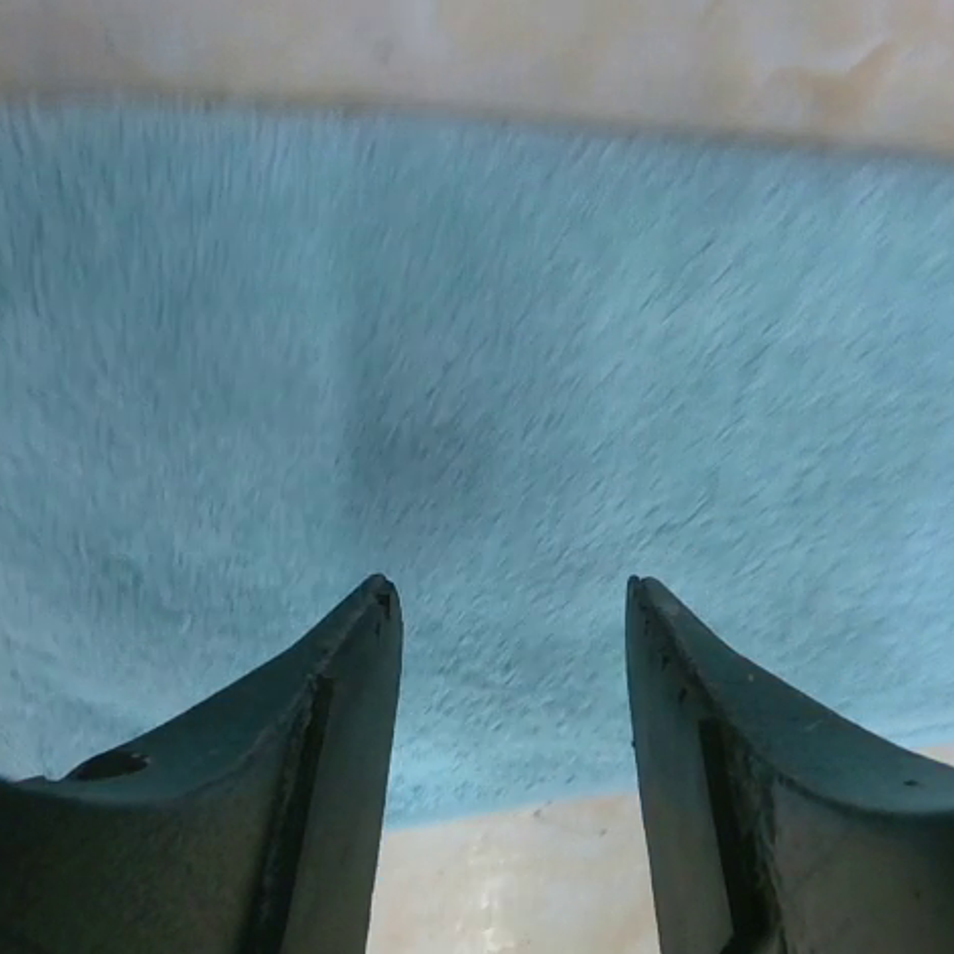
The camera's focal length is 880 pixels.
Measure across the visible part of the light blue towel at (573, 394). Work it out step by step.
Actual size ~ 15.5 cm
Edges: (554, 794), (586, 135)
Size in pixels = sqrt((586 - 554)**2 + (794 - 135)**2) = 660 px
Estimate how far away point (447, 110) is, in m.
0.162
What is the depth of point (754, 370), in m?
0.200
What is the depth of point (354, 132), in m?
0.159
